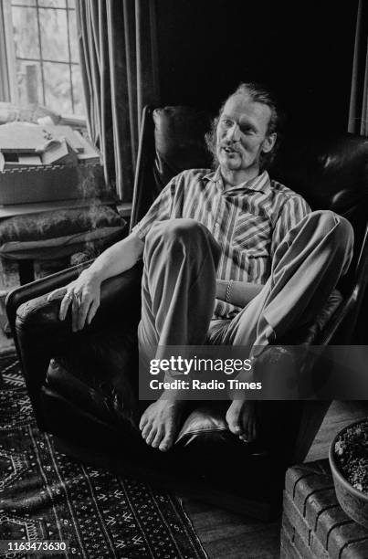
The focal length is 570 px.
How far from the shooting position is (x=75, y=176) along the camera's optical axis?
86.9 inches

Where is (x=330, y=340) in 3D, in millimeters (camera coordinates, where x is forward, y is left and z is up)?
(1406, -360, -150)

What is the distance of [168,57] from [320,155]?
2.32ft

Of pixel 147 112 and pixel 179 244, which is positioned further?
pixel 147 112

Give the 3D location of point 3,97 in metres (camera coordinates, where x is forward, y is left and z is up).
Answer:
(2.66, 0.84, 0.85)

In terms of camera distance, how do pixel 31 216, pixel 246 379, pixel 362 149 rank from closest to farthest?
pixel 246 379 < pixel 362 149 < pixel 31 216

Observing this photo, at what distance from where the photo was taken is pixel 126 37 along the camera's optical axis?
2.04m

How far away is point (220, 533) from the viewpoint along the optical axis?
145 cm

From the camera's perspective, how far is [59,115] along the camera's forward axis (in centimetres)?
258

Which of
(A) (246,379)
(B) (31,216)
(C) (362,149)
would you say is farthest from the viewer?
(B) (31,216)

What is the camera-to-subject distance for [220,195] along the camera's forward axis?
1.71 metres

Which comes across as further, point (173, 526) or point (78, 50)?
point (78, 50)

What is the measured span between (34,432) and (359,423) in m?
1.08

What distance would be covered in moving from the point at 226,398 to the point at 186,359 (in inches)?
5.8

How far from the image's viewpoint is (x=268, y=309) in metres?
1.38

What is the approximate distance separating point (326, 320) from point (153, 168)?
87 cm

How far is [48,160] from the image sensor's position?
2.15 metres

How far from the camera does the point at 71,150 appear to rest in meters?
2.18

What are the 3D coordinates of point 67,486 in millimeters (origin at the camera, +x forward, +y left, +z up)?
(1580, 324, -573)

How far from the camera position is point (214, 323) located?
1.55 m

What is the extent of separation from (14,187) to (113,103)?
487 millimetres

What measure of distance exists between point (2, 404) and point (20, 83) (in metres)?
1.54

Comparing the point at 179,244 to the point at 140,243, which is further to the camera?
the point at 140,243
